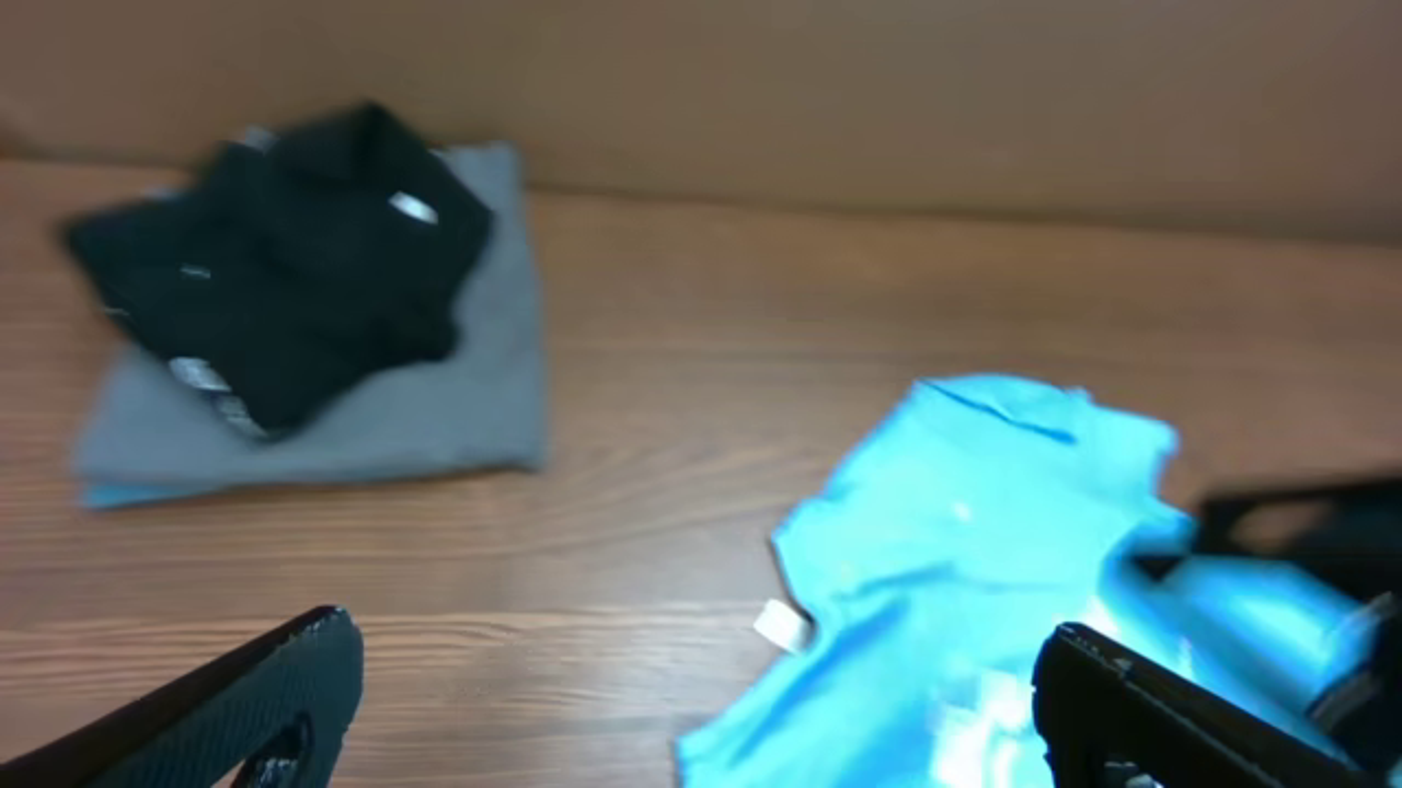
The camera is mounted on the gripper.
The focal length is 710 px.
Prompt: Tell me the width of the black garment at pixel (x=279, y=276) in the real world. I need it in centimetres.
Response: I'd put it at 22.2 centimetres.

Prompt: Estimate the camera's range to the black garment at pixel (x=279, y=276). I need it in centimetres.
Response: Close to 43.7 centimetres.

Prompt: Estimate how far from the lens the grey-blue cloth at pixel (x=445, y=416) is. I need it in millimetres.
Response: Estimated at 481 millimetres.

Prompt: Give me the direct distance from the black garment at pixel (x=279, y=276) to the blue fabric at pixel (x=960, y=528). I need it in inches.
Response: Roughly 20.4 inches.

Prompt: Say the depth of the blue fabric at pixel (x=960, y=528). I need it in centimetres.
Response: 57.0 centimetres or so.

